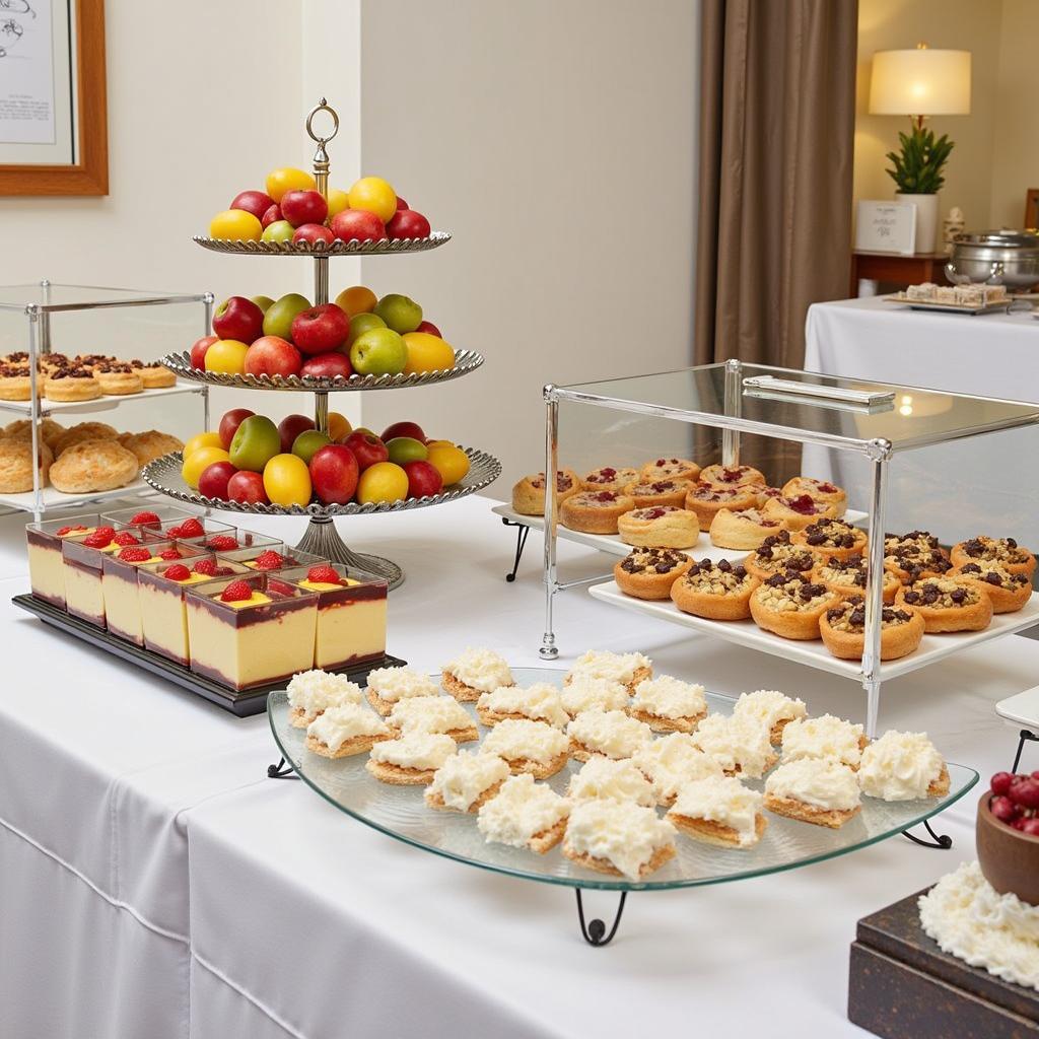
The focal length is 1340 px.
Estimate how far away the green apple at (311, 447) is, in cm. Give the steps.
Opposite edges: (296, 456), (322, 432)
Actual size ≈ 4.1 cm
Apparent size = √((322 - 296)² + (456 - 432)²) = 35 px
Depth = focal length × actual size / apparent size = 1340 × 4.1 / 35 = 157.0 cm
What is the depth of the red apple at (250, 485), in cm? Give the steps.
Opposite edges: (227, 488), (265, 488)
Actual size ≈ 4.2 cm
Apparent size = 265 - 227 = 38 px
Depth = focal length × actual size / apparent size = 1340 × 4.2 / 38 = 148.1 cm
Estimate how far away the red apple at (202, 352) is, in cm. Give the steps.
Opposite edges: (209, 335), (196, 369)
Actual size ≈ 4.2 cm
Apparent size = √((209 - 196)² + (369 - 335)²) = 36 px
Depth = focal length × actual size / apparent size = 1340 × 4.2 / 36 = 156.3 cm
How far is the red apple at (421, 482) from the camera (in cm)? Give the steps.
Opposite edges: (407, 479), (442, 480)
Actual size ≈ 3.9 cm
Apparent size = √((442 - 407)² + (480 - 479)²) = 35 px
Depth = focal length × actual size / apparent size = 1340 × 3.9 / 35 = 149.3 cm
